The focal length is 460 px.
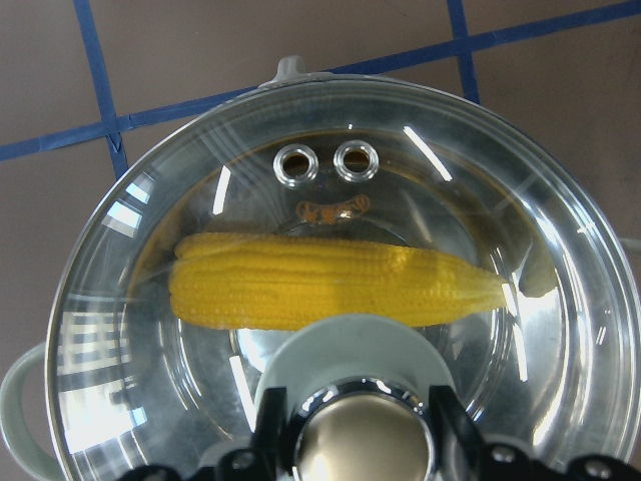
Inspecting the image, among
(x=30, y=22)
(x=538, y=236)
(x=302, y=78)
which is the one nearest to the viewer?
(x=302, y=78)

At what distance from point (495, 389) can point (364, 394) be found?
0.527 ft

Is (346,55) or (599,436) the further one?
(346,55)

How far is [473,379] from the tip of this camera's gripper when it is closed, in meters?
0.14

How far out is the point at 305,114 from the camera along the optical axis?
188 mm

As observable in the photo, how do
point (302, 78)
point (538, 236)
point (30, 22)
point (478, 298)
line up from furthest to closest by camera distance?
1. point (30, 22)
2. point (478, 298)
3. point (538, 236)
4. point (302, 78)

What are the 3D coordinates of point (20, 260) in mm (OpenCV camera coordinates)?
(-211, 16, 318)

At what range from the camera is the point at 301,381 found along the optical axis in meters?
0.15

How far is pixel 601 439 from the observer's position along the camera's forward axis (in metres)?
0.20

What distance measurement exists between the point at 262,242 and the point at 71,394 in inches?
4.21

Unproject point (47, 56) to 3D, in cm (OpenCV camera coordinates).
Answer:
(-18.5, -12.0, 30.6)

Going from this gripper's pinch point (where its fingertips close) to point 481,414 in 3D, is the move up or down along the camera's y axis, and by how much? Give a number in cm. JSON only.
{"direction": "down", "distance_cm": 4.2}

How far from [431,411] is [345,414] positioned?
0.03m

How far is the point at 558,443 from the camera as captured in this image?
0.21 metres

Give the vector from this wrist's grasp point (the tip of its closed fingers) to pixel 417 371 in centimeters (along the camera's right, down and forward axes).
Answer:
(1.9, -1.6, -0.7)

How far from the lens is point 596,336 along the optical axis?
200mm

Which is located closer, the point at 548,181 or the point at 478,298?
the point at 548,181

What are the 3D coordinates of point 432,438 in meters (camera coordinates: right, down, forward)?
(0.030, 0.058, 0.133)

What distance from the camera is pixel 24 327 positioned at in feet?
1.06

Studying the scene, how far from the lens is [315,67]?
307 millimetres

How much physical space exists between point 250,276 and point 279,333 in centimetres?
4.6

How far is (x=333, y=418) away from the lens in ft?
0.43

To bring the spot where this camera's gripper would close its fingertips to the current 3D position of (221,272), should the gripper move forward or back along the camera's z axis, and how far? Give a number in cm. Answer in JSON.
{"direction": "forward", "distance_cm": 6.8}

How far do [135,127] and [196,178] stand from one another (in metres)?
0.14

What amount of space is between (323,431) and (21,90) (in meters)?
0.31

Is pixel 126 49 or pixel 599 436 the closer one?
pixel 599 436

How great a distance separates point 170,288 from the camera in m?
0.23
